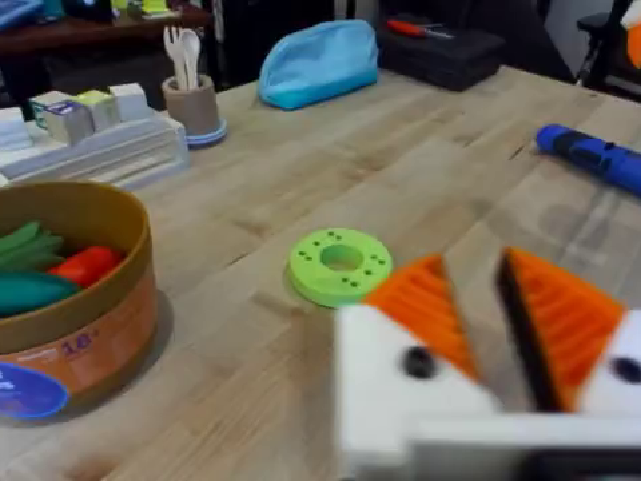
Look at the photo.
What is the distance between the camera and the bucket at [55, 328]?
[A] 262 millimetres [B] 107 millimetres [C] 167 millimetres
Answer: [A]
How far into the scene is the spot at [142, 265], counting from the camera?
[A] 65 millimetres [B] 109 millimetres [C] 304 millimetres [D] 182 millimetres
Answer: [C]
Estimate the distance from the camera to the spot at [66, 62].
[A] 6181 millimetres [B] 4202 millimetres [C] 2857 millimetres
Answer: [C]
